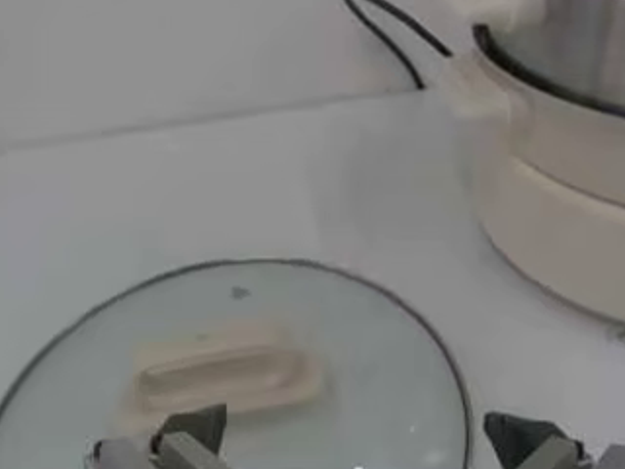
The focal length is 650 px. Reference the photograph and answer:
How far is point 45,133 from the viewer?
2.140 ft

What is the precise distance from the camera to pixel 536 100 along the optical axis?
1.191 feet

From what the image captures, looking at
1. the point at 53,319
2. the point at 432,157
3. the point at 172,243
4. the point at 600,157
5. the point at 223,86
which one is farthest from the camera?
the point at 223,86

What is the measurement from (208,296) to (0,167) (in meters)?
0.310

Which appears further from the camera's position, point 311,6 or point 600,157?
point 311,6

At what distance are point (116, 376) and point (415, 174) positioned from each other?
12.21 inches

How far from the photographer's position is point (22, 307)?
46.6 cm

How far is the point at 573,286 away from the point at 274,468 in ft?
0.713

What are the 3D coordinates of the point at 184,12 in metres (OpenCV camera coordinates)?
(-0.119, -0.205, 0.614)

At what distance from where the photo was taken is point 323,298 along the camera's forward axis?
44.2 centimetres

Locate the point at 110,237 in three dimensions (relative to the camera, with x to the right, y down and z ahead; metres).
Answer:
(-0.164, 0.003, 0.526)

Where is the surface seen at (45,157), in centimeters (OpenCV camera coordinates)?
(-26.2, -7.5, 64.0)

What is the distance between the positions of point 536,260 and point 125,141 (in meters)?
0.421

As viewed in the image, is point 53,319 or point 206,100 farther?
point 206,100

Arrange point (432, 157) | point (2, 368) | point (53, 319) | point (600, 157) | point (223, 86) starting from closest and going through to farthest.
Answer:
point (600, 157), point (2, 368), point (53, 319), point (432, 157), point (223, 86)

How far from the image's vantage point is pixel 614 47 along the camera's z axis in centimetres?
31.7

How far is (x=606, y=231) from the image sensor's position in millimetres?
368

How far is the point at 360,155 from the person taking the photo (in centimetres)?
60.4

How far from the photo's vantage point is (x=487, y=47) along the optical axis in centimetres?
40.1

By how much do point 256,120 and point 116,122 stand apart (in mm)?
141

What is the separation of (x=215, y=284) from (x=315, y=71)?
0.299m

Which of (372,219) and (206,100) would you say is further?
(206,100)

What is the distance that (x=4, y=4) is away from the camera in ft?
1.910
